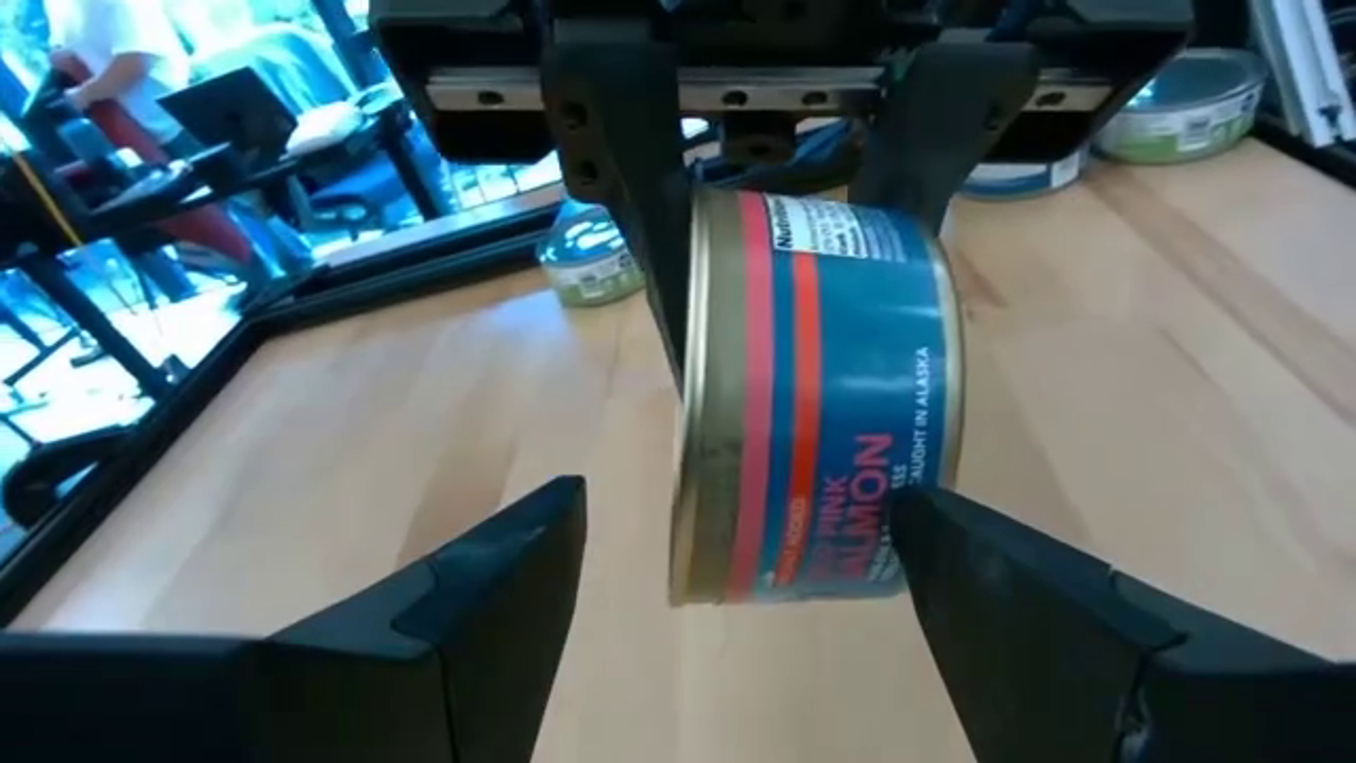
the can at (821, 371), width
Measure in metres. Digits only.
0.04

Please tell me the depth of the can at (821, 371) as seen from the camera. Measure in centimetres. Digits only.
11

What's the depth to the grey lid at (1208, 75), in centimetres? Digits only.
37

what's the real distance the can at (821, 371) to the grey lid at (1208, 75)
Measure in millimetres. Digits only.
407

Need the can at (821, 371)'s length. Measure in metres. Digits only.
0.07

